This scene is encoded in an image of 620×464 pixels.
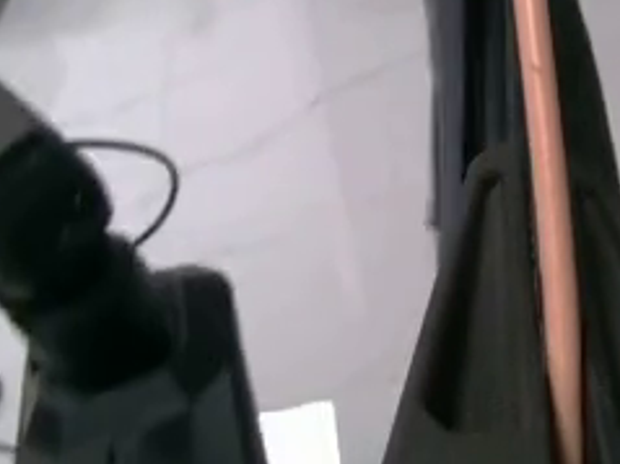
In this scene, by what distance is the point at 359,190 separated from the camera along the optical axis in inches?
71.62

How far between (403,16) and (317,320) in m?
1.16

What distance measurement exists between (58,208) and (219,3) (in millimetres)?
2294

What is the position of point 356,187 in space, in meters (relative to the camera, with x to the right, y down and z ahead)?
(0.107, -0.096, 1.829)

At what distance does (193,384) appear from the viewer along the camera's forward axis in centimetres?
56.3

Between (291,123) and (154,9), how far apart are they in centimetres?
90.9

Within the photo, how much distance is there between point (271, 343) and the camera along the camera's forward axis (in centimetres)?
154.1

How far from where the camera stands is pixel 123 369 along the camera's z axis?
0.57 metres

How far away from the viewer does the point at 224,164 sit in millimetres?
2002

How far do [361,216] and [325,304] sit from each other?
0.831ft

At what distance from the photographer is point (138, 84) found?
2.38 metres

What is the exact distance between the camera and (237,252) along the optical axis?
5.760 feet

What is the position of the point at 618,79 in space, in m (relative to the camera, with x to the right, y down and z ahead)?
(0.768, -0.382, 1.977)

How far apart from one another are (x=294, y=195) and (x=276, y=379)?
510mm

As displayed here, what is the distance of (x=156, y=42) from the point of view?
2.56 meters

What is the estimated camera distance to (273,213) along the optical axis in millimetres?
1827

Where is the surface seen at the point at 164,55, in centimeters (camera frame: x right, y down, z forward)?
(-40.2, -50.6, 247.4)

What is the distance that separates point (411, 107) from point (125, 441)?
1.58m
